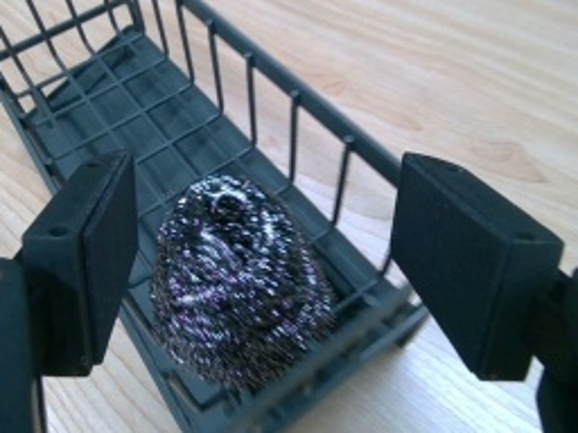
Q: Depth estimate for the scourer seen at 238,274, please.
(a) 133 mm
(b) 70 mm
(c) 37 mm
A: a
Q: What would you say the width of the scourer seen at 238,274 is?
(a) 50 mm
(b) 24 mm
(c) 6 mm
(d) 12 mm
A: a
